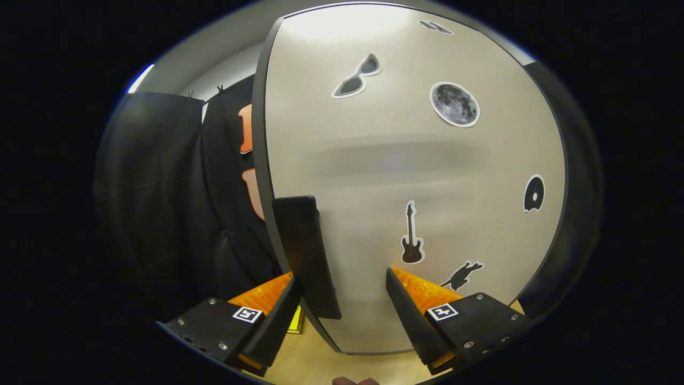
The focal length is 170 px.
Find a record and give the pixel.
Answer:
(534, 194)

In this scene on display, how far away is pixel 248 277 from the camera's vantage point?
0.904 meters

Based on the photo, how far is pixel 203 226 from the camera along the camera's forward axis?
746 mm

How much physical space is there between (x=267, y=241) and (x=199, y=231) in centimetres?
43.9

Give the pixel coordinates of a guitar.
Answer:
(412, 236)

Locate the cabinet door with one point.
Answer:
[417, 160]

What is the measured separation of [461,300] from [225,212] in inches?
44.53

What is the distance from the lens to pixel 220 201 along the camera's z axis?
858 mm

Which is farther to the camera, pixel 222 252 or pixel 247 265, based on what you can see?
pixel 247 265

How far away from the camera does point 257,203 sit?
2.847 ft

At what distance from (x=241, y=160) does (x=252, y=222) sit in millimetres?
421

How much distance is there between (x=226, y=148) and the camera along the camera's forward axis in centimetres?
81.7

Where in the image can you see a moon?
[454,104]

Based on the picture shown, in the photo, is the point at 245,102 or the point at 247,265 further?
the point at 247,265

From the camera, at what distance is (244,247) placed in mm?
925

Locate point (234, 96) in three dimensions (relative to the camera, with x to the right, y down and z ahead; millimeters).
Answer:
(-720, -757, 749)

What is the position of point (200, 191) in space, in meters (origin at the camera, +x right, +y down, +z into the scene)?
(-0.853, -0.052, 0.759)

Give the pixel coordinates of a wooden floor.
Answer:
[369,366]

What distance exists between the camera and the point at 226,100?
29.94 inches

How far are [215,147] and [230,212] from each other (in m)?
0.473

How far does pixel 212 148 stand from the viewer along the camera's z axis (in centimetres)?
80.3
